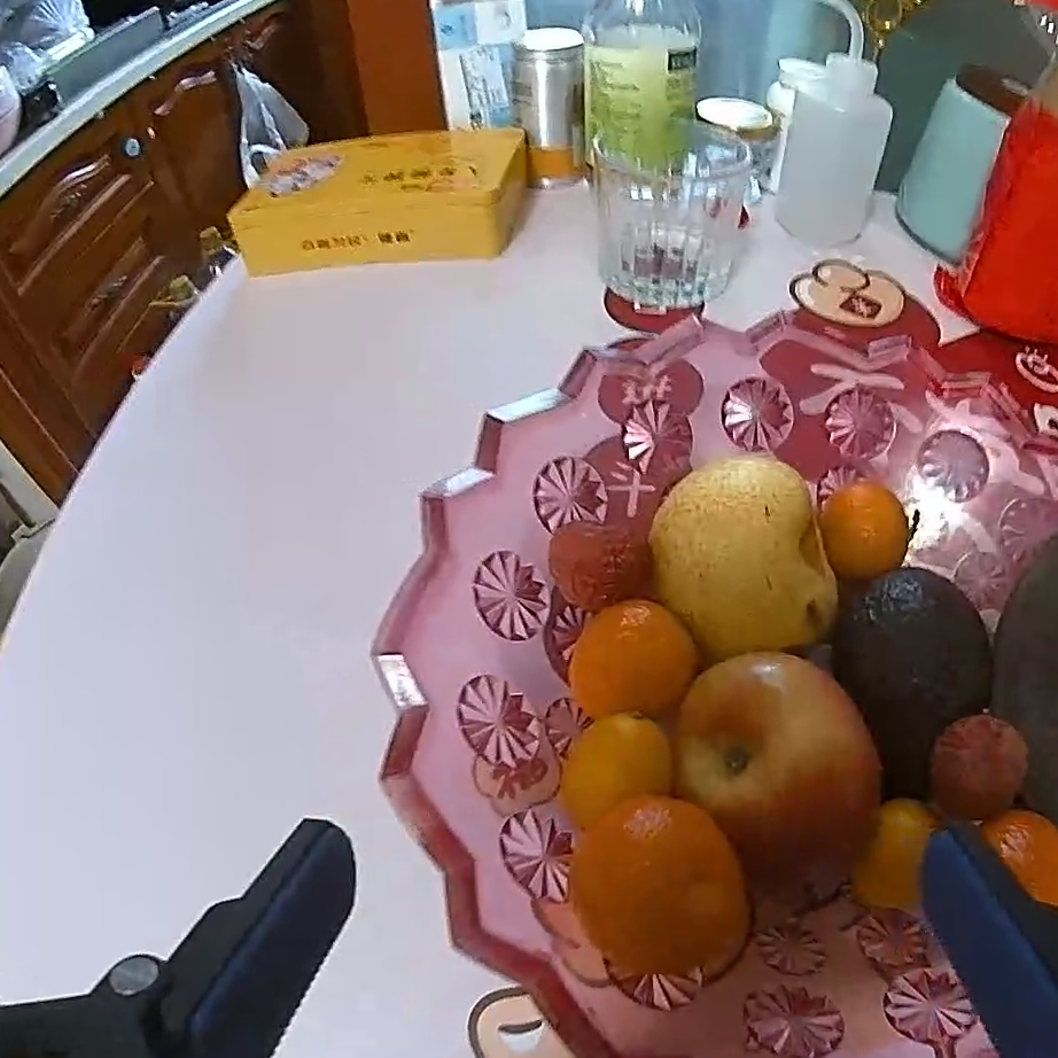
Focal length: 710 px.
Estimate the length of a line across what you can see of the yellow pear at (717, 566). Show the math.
Real span ~ 5.6 cm
Edge pixels: (656, 584), (819, 537)
Span in pixels = sqrt((819 - 656)**2 + (584 - 537)**2) = 170 px
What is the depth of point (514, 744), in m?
0.206
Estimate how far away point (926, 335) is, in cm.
36.3
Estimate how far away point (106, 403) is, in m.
0.976
